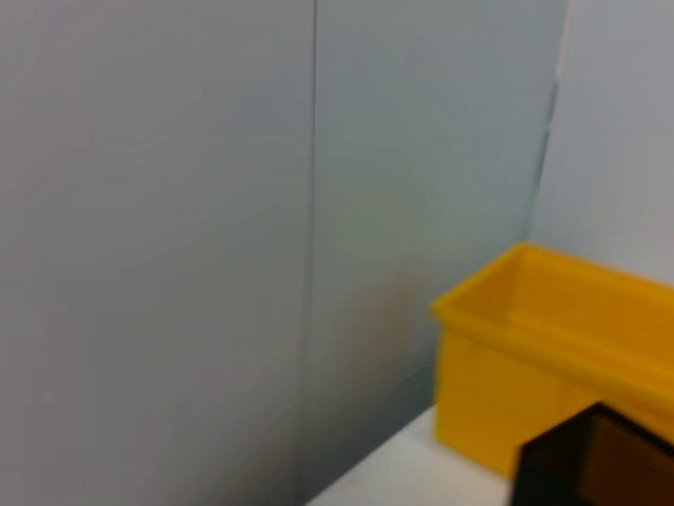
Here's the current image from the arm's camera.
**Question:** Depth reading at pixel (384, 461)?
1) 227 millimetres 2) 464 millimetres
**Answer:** 2

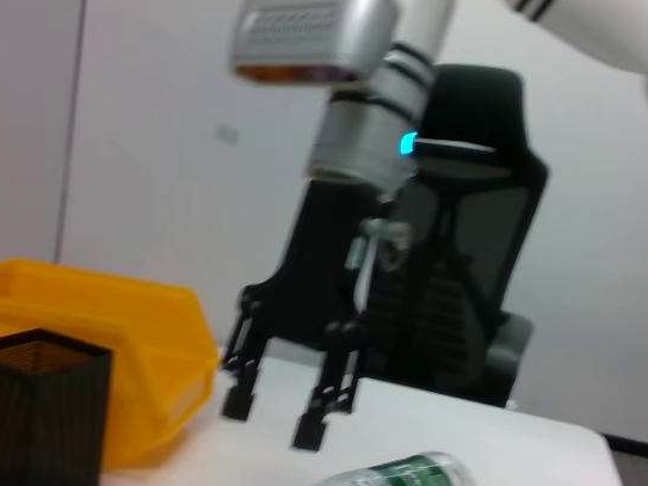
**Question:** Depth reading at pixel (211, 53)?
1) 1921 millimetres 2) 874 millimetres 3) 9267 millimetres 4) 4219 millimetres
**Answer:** 2

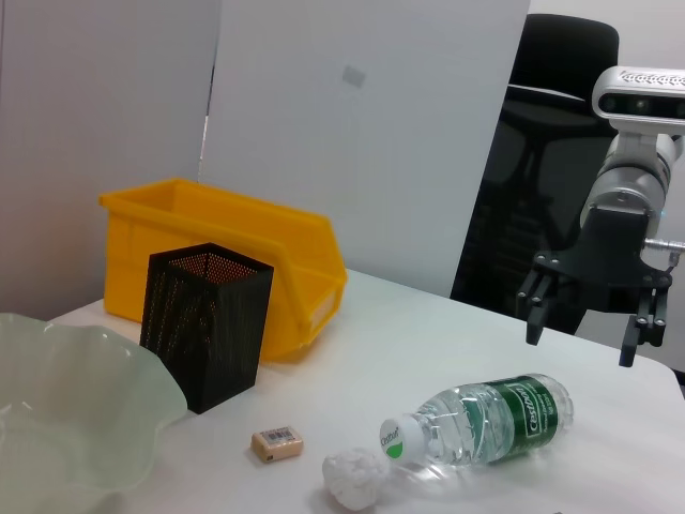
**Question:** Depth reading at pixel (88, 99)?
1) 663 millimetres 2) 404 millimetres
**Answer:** 1

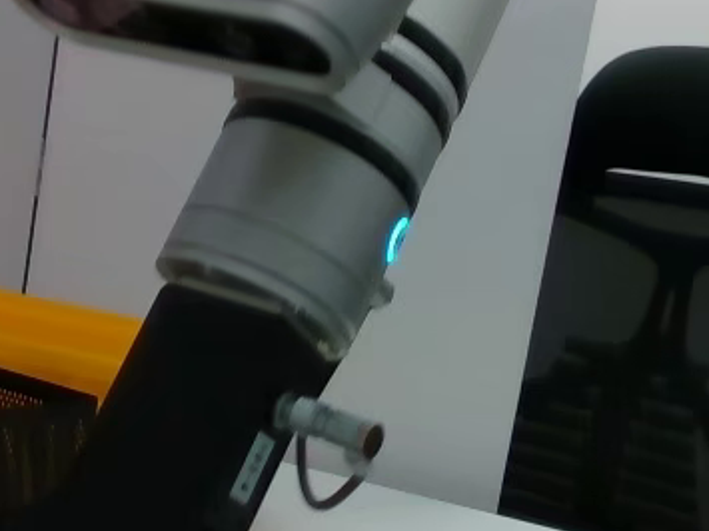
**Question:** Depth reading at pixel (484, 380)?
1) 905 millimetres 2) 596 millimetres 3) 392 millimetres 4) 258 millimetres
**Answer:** 1

